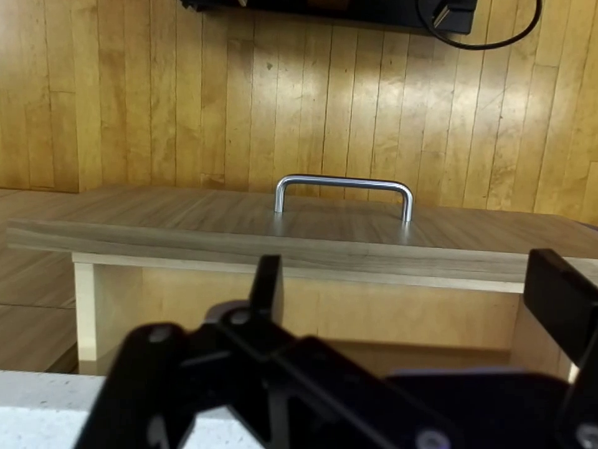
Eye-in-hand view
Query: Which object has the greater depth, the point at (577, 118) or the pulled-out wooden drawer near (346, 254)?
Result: The point at (577, 118).
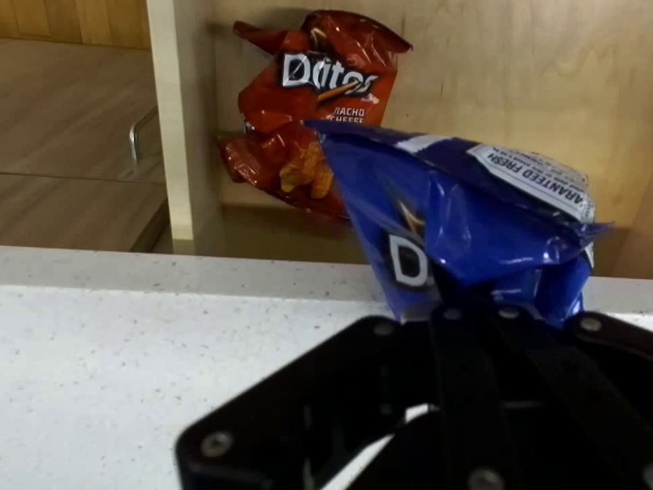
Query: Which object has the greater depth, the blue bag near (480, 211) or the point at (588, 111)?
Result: The point at (588, 111).
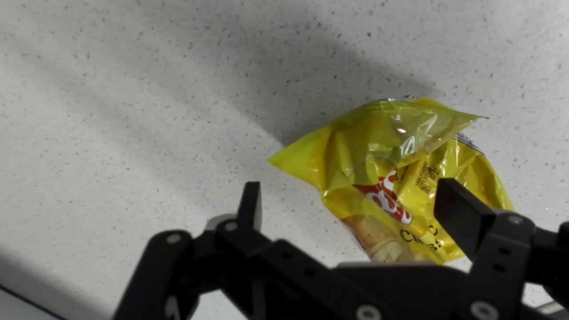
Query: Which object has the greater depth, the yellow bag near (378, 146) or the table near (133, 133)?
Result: The table.
